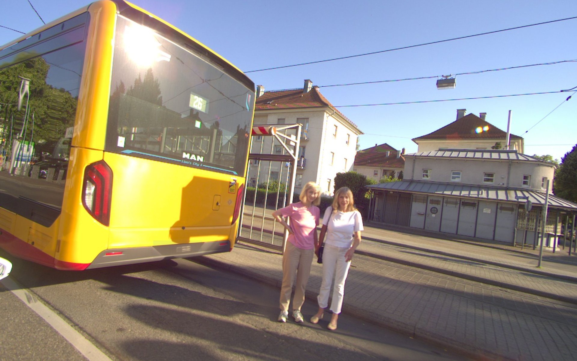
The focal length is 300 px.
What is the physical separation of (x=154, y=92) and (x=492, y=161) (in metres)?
23.3

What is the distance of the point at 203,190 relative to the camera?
413 cm

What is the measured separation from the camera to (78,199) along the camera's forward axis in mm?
2975

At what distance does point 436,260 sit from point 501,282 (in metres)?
1.88

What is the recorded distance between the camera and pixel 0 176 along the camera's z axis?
13.8ft

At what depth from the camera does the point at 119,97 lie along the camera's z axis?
3111 millimetres

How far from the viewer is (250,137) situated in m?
4.91

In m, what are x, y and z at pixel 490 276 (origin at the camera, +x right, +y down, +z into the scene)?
(4.91, 2.07, 7.26)

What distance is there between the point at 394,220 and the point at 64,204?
2343cm

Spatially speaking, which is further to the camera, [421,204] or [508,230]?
[421,204]

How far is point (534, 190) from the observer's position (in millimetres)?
19439

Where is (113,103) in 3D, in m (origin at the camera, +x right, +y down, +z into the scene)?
(-1.83, -0.85, 3.08)

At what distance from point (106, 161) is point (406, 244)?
453 inches

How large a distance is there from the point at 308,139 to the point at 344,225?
2798 centimetres

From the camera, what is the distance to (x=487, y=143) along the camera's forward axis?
112ft

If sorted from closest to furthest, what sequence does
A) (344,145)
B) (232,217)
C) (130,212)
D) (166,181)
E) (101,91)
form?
(101,91) < (130,212) < (166,181) < (232,217) < (344,145)

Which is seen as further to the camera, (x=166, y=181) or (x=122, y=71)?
(x=166, y=181)

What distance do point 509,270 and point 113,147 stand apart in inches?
452

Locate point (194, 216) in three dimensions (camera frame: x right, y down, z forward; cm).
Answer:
(-130, 37, 407)

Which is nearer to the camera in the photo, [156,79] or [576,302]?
[156,79]

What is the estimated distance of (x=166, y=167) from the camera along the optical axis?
11.9 ft

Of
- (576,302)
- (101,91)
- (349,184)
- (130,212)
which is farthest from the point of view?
(349,184)

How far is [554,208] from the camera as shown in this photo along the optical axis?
19.0 m
